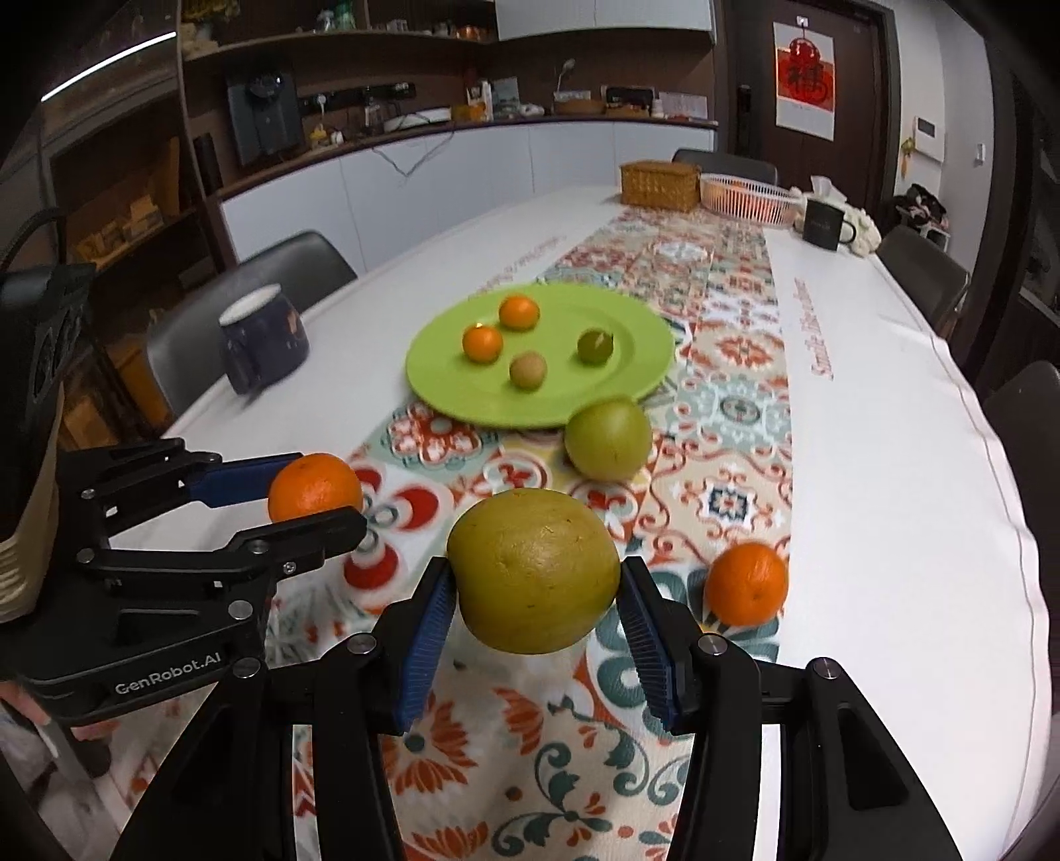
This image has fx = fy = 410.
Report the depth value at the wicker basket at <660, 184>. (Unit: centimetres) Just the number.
70.2
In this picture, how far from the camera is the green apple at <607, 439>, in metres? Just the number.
0.211
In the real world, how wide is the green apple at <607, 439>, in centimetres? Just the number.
4.8
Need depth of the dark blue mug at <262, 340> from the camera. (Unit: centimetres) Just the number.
32.5
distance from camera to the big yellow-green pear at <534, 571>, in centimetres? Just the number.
9.6
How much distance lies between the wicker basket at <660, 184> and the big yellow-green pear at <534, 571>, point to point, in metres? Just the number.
0.897
